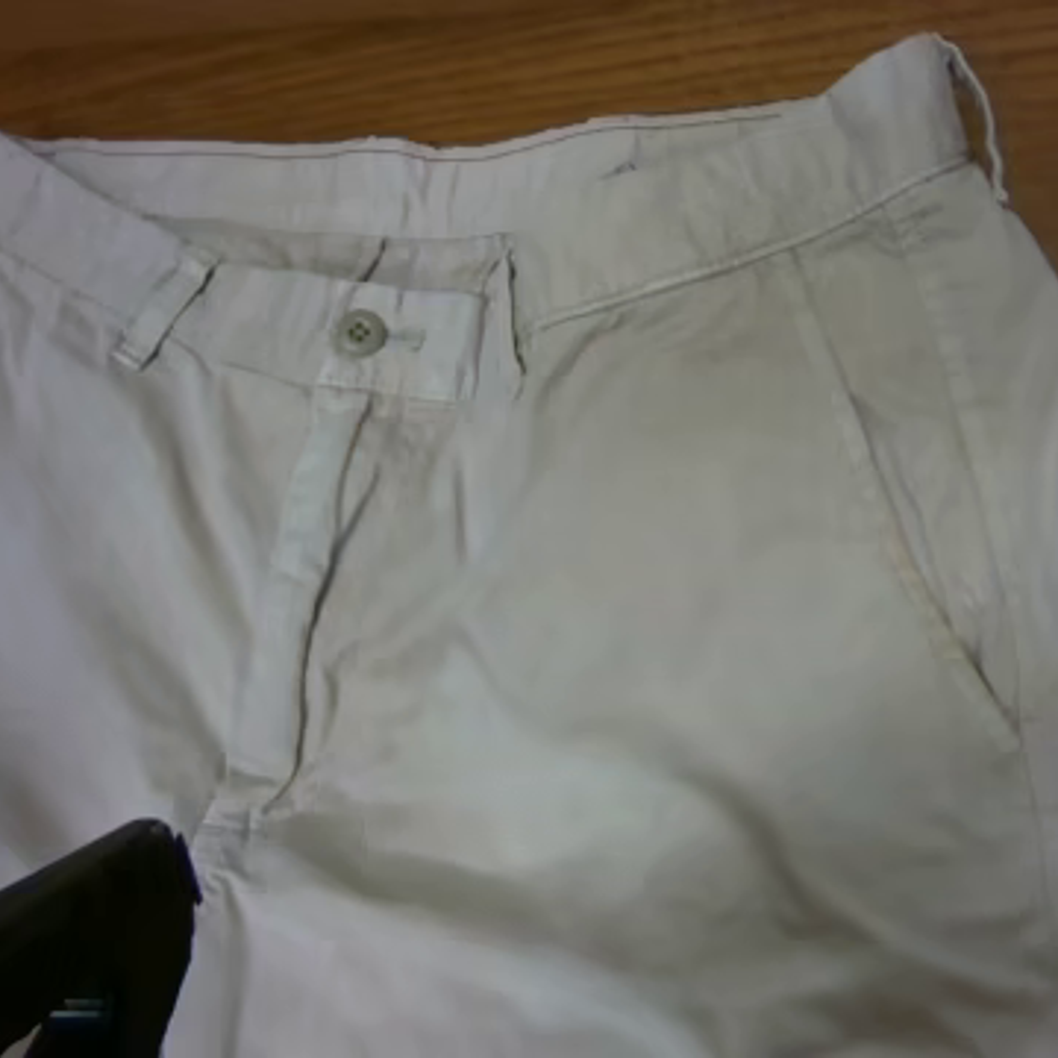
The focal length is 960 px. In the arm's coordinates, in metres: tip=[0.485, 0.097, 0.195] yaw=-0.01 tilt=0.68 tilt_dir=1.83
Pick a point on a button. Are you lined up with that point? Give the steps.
Button: at (360, 327)
Going straight down, the gripper lands at: (779, 788)
Error right in the image ≈ -0.153 m
Error up in the image ≈ 0.163 m
Image right, in the arm's axes = (cos(yaw), sin(yaw)) = (cos(-0.01), sin(-0.01)) = (1.000, -0.010)
Image up, in the arm's axes = (-sin(yaw), cos(yaw)) = (0.010, 1.000)
Move = error right × image right + error up × image up = -0.153 × (1.000, -0.010) + 0.163 × (0.010, 1.000) = (-0.151, 0.165) m
Goal = tip + move = (0.485, 0.097) + (-0.151, 0.165) = (0.334, 0.262) m
Distance to move = √((-0.151)² + 0.165²) = 0.224 m
Lined up (within 0.02 m)? 0.224 ≥ 0.02, so no
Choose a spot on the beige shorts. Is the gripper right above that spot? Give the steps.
Beige shorts: at (471, 518)
Going straight down, the gripper lands at: (779, 788)
Error right in the image ≈ -0.104 m
Error up in the image ≈ 0.088 m
Image right, in the arm's axes = (cos(yaw), sin(yaw)) = (cos(-0.01), sin(-0.01)) = (1.000, -0.010)
Image up, in the arm's axes = (-sin(yaw), cos(yaw)) = (0.010, 1.000)
Move = error right × image right + error up × image up = -0.104 × (1.000, -0.010) + 0.088 × (0.010, 1.000) = (-0.103, 0.089) m
Goal = tip + move = (0.485, 0.097) + (-0.103, 0.089) = (0.382, 0.186) m
Distance to move = √((-0.103)² + 0.089²) = 0.136 m
Lined up (within 0.02 m)? 0.136 ≥ 0.02, so no
